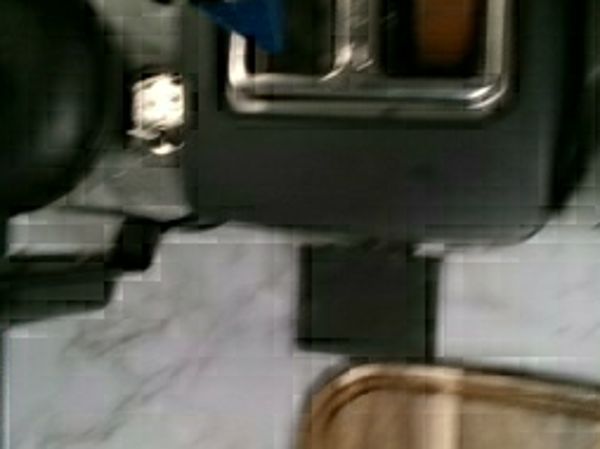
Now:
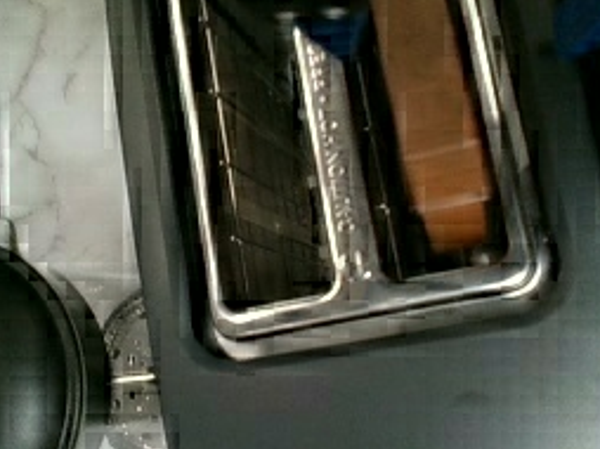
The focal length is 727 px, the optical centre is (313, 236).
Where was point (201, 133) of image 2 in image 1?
out of view
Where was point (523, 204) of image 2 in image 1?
[501, 35]
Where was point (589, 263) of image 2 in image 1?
[537, 91]
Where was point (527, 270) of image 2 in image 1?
[489, 90]
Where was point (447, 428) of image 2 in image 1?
[397, 194]
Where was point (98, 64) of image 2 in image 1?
out of view
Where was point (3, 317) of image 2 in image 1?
[60, 31]
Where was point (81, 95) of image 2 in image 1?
out of view
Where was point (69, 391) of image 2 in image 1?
[105, 103]
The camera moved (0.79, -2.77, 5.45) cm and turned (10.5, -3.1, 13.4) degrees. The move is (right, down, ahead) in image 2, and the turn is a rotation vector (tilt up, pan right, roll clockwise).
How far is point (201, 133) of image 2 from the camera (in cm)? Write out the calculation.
Match in image 1: out of view, so can't triangulate
Depth ≈ 23.5 cm
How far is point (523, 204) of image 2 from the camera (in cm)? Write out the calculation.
Match in image 1: (501, 35)
Lens distortion: small
Without the rotation = (501, 35) rotated by (-10.5, 3.1, -13.4) degrees = (500, 129)
Parallax in y = 129 - 204 = -75 px
Pixels from centre = 129 - 236 = -107 px
Depth = (focal length · move down - pixels from centre · move ahead) / parallax = (727 · (-2.77) - (-107) · 5.45) / (-75) = (-2013.79 - (-583.15)) / (-75) = -1430.64 / (-75) = 19.1 cm
